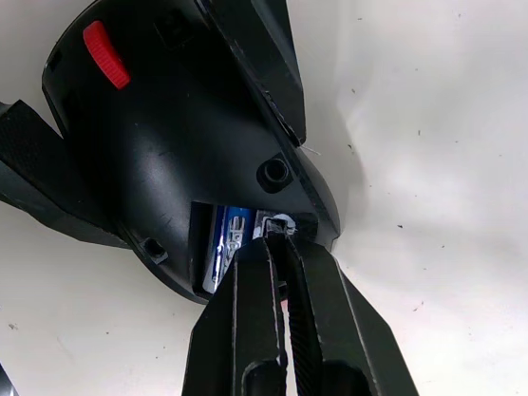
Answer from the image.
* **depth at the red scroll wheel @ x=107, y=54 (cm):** 10
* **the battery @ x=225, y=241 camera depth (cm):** 11
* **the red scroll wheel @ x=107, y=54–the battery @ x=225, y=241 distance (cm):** 6
